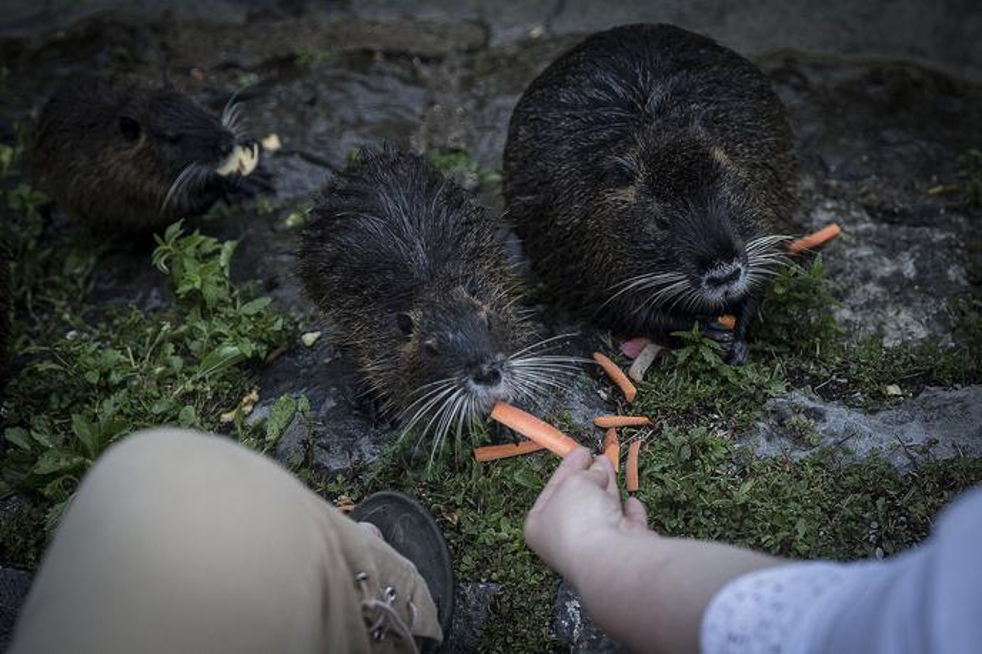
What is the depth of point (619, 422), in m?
3.35
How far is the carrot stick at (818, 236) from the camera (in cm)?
397.9
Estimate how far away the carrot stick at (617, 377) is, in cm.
355.1
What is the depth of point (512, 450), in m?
3.31
